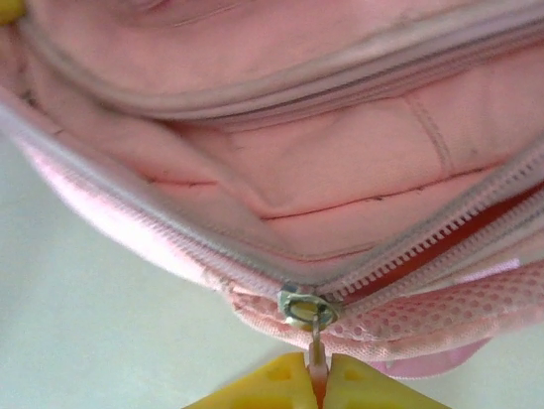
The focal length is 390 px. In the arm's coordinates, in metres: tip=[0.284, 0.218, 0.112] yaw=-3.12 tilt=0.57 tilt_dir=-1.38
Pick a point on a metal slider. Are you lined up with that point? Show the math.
Metal slider: at (307, 306)
Going straight down, the gripper lands at: (341, 325)
Offset right in the image ≈ -0.003 m
Offset up in the image ≈ 0.017 m
Image right, in the arm's axes = (cos(yaw), sin(yaw)) = (cos(-3.12), sin(-3.12)) = (-1.000, -0.022)
Image up, in the arm's axes = (-sin(yaw), cos(yaw)) = (0.022, -1.000)
Move = offset right · image right + offset up · image up = -0.003 · (-1.000, -0.022) + 0.017 · (0.022, -1.000) = (0.003, -0.017) m
New position = tip + move = (0.284, 0.218) + (0.003, -0.017) = (0.287, 0.201) m
Length of the move = √(0.003² + (-0.017)²) = 0.017 m
Lined up (within 0.02 m)? 0.017 < 0.02, so yes
